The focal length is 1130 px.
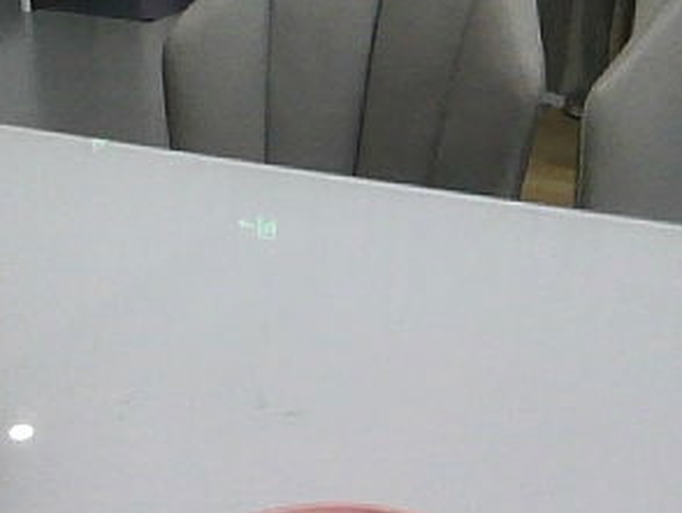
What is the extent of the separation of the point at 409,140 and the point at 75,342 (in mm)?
750

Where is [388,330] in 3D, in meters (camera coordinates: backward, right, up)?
(-0.705, 0.030, -0.046)

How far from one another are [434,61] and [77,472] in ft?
2.91

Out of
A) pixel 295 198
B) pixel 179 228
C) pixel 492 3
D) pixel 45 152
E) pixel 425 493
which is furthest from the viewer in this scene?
pixel 492 3

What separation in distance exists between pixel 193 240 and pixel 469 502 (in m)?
0.37

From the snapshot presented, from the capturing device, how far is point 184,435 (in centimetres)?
58.5

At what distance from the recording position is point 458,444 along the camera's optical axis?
1.914 feet

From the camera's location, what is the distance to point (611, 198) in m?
1.20

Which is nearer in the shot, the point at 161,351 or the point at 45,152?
the point at 161,351

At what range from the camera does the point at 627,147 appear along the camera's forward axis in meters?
1.19

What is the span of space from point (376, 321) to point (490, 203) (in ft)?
0.78

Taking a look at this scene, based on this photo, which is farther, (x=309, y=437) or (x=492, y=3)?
(x=492, y=3)

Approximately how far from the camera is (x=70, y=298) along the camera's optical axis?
737 mm

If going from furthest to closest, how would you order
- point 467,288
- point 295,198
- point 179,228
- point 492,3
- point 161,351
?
1. point 492,3
2. point 295,198
3. point 179,228
4. point 467,288
5. point 161,351

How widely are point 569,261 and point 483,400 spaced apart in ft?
0.71

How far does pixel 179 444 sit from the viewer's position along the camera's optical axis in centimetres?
57.6

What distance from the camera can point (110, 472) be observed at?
0.55m

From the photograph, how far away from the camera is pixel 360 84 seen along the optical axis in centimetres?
139.8

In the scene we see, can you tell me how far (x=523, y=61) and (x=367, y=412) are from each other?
0.72m

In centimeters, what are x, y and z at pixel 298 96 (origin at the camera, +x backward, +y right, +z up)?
(-140.1, -5.2, 19.4)

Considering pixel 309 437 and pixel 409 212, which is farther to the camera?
pixel 409 212

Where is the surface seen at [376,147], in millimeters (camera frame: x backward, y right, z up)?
(-1398, 44, 132)

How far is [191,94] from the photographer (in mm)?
1360
